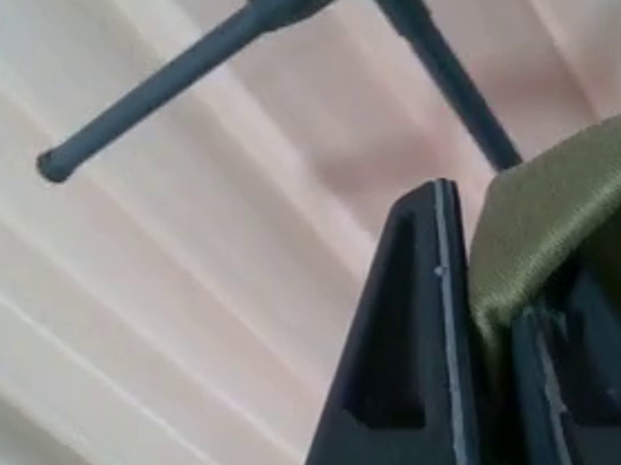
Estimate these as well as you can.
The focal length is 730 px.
Measured from the camera, point (283,283) is 37.7 inches away.
Straight-line distance, point (388,183) to point (283,283): 9.3 inches.
Point (219,328) sits deeper in the scene than point (548,1), by 15.9 inches.
Comparing point (388,183) and point (203,430), the smaller distance from the camera belongs to point (388,183).
The depth of point (314,107) is 29.3 inches.
In this image, the depth of point (292,381) is roughly 42.6 inches.
